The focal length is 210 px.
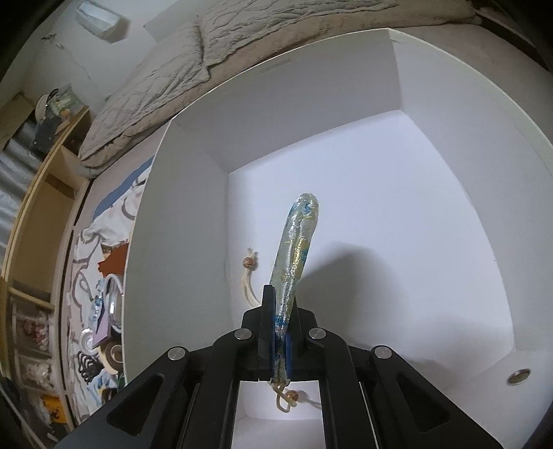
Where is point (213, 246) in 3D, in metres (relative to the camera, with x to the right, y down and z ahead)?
(-0.066, 0.008, 0.207)

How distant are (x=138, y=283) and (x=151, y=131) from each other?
722 mm

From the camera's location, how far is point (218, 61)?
0.46 metres

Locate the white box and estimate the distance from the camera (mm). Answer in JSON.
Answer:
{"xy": [179, 213], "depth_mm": 173}

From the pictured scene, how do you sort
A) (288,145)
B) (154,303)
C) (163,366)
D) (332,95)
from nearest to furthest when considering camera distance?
(163,366) < (154,303) < (332,95) < (288,145)

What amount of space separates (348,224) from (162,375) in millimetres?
176

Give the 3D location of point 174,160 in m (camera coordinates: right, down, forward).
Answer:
(-0.102, -0.076, 0.182)

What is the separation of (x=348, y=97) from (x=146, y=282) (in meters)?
0.26

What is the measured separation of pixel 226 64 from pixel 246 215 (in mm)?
559

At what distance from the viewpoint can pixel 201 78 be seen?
48.7cm

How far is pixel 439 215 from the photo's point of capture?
0.15 m

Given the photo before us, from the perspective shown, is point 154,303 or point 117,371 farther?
point 117,371

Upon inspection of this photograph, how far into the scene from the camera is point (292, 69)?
164mm

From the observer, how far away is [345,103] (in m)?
0.20

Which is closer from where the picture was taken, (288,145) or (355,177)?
(355,177)

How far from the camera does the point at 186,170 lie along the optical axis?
197mm

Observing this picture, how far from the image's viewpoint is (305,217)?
9.2 centimetres

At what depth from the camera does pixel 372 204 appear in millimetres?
182

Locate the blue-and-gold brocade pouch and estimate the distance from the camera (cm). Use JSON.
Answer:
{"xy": [293, 248], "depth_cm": 9.1}
